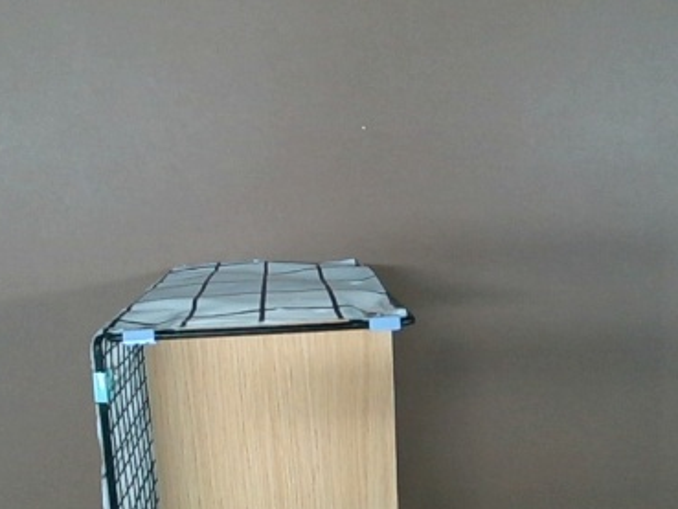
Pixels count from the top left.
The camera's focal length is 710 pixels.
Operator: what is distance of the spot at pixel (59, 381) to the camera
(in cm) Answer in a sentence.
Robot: From the lens, the spot at pixel (59, 381) is about 55.2 cm away.
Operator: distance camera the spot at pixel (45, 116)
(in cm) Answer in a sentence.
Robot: From the lens, the spot at pixel (45, 116) is about 53.5 cm away.
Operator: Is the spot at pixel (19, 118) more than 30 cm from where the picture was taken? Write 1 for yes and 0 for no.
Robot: 1
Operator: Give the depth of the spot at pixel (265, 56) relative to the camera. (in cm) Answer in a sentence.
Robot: The spot at pixel (265, 56) has a depth from the camera of 54.4 cm.
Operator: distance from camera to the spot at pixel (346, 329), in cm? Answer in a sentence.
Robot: From the viewpoint of this photo, the spot at pixel (346, 329) is 37.6 cm away.
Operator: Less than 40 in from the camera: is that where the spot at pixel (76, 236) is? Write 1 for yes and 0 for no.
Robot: 1
